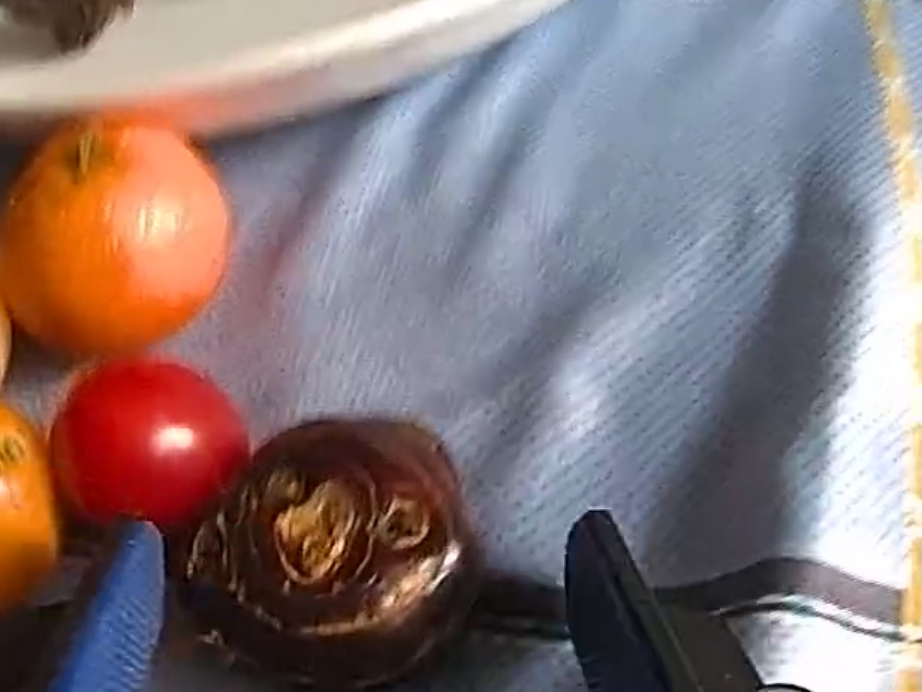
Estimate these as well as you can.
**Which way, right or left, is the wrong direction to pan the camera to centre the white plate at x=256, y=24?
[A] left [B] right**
B

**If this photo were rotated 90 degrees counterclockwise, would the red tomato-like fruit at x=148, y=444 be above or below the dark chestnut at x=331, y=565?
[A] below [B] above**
A

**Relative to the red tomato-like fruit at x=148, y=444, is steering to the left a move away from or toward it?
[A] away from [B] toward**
B

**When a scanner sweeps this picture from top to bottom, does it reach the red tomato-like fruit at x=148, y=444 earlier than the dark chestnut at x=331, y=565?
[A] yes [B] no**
A

